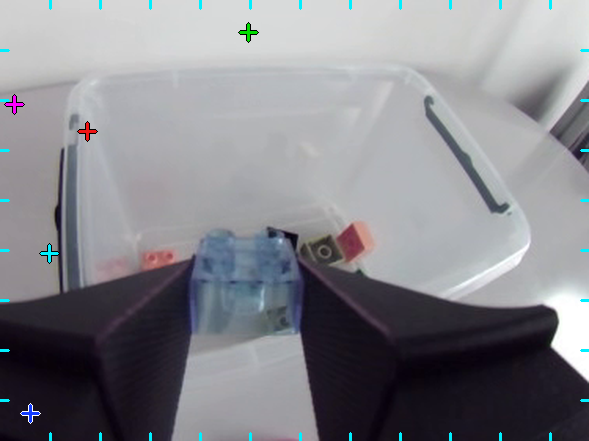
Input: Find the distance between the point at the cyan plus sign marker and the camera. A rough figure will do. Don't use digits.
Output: twenty-nine centimetres
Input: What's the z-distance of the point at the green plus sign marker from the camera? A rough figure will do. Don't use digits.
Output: forty-seven centimetres
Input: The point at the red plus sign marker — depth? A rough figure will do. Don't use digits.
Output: eighteen centimetres
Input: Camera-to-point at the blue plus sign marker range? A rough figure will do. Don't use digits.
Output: four centimetres
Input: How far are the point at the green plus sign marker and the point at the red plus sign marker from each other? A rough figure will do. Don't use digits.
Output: thirty-seven centimetres
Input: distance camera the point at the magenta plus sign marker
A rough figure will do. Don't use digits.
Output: thirty-six centimetres
